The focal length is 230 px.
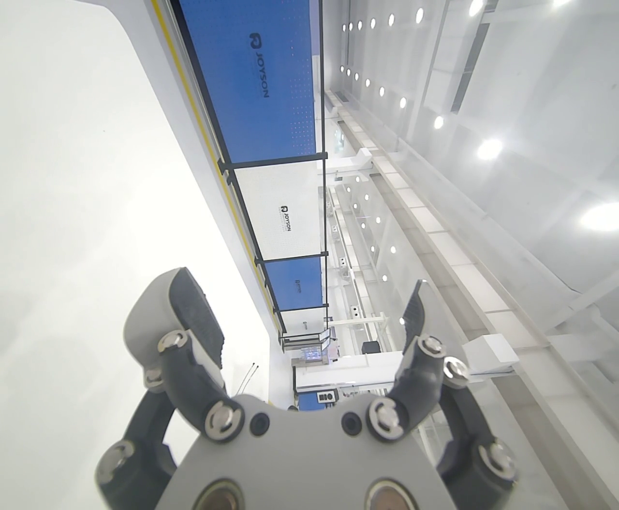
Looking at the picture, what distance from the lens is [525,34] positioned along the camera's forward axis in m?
2.245

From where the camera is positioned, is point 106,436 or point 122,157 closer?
point 106,436

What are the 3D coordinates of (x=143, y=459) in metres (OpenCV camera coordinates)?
(-0.050, 0.059, 0.066)

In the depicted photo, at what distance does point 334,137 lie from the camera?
20.888 feet

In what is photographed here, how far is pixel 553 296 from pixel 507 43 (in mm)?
3094

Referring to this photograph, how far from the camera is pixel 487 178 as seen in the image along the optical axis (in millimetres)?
3092

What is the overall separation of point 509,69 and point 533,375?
366.7 centimetres

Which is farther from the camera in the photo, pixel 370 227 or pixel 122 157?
pixel 370 227

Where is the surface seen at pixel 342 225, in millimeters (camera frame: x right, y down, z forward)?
(1095, -1316, 6404)

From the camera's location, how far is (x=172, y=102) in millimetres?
1523

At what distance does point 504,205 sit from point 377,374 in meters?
3.132

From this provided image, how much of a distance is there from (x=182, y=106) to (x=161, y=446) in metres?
2.215

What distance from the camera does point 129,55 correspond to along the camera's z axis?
0.965 feet

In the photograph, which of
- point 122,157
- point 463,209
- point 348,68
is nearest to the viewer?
point 122,157

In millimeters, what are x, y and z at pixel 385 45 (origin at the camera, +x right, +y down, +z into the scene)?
(1640, -4634, 4379)

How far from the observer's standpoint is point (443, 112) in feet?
11.680

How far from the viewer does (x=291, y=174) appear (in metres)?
2.169

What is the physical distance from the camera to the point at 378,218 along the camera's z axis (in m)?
5.489

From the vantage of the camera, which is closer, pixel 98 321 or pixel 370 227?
pixel 98 321

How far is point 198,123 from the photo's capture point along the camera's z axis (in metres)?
1.864

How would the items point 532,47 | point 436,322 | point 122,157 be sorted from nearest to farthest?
point 436,322 → point 122,157 → point 532,47

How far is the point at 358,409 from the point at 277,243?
2754mm

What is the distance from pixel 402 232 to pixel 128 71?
491.9 cm
